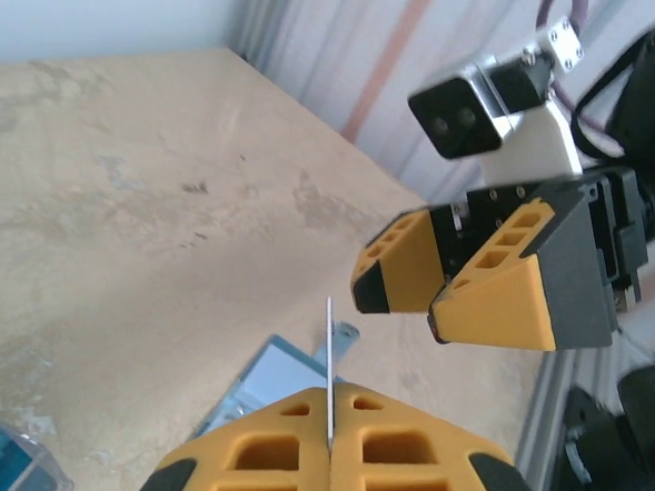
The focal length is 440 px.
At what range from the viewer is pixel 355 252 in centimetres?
53.0

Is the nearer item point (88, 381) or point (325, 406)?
point (325, 406)

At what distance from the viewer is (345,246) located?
0.530 m

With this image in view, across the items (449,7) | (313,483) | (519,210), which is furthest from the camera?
(449,7)

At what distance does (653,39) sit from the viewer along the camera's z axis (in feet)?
0.678

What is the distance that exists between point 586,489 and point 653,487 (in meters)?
0.054

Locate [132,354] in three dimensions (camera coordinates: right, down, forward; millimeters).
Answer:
(-150, 84, 330)

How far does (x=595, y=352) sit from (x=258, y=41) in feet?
2.531

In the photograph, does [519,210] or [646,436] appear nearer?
[519,210]

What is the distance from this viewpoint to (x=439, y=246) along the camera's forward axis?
234 millimetres

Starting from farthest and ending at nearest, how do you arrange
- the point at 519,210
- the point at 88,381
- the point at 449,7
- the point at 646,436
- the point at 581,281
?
the point at 449,7
the point at 646,436
the point at 88,381
the point at 519,210
the point at 581,281

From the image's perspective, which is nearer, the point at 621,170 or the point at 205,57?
the point at 621,170

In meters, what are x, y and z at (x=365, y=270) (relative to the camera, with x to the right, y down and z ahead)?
(0.018, 0.012, 0.211)

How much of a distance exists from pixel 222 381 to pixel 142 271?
0.125 meters

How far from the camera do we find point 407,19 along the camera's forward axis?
0.674 meters

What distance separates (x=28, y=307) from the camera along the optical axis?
1.055ft

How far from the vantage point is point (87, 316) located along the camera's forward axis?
1.103 ft

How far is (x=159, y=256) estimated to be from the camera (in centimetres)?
40.5

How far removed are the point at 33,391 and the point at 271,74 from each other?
705 millimetres

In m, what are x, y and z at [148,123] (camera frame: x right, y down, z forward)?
(-0.222, -0.151, 0.535)

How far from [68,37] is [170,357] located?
52.1 cm

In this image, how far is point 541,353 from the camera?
0.549 meters

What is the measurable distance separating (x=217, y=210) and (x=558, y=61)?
0.369m
